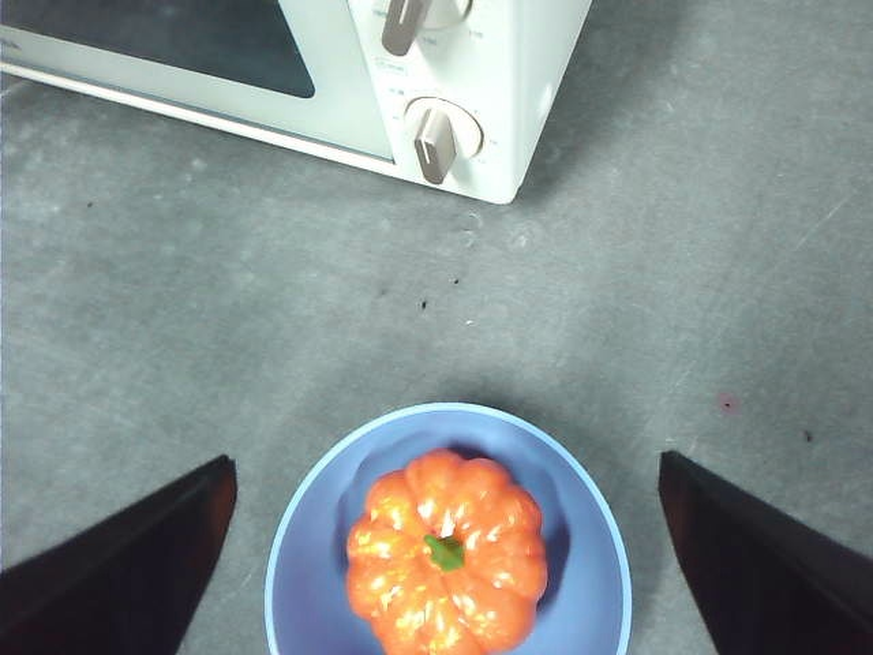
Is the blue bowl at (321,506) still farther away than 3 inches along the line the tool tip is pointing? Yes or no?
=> Yes
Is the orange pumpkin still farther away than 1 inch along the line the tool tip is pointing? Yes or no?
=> Yes
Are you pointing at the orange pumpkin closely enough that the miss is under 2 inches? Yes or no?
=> No
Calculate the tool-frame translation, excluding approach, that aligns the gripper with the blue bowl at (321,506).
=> Left: 2.1 inches, down: 3.6 inches
